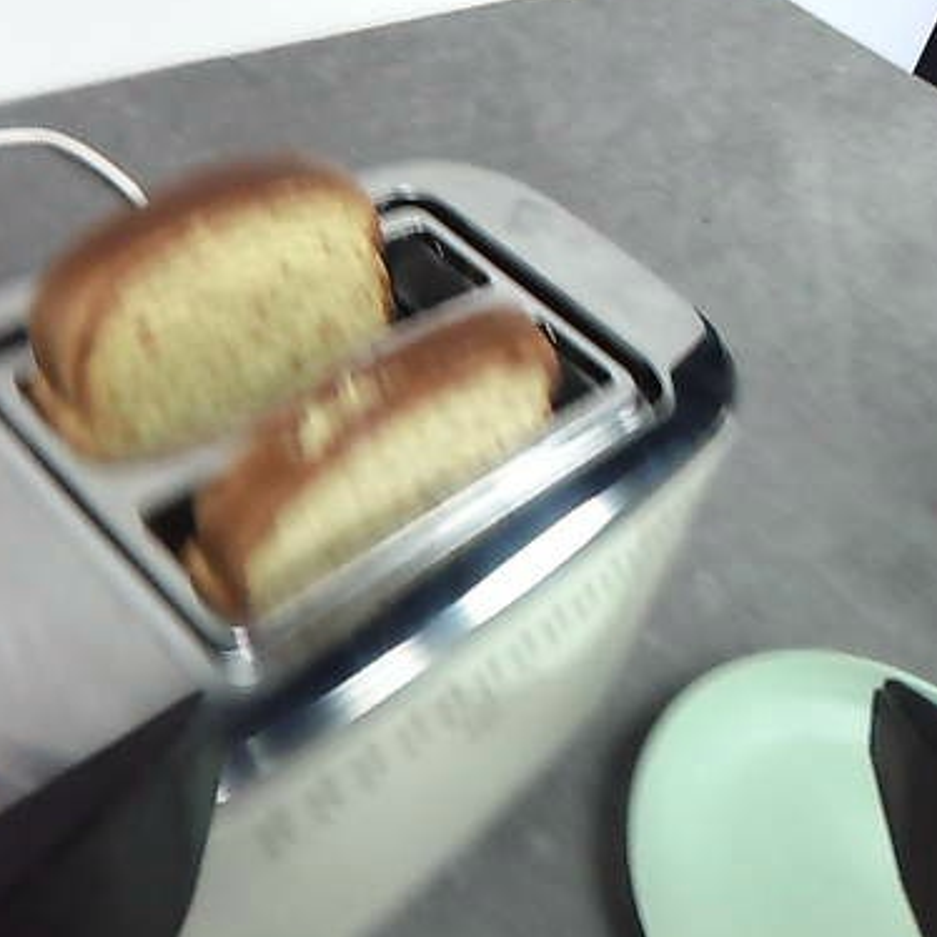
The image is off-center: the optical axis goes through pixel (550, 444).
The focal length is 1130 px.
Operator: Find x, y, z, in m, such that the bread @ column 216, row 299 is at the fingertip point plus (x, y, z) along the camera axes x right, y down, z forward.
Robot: (-0.087, -0.067, 0.172)
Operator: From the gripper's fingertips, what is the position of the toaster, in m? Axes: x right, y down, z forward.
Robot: (-0.115, 0.006, 0.119)
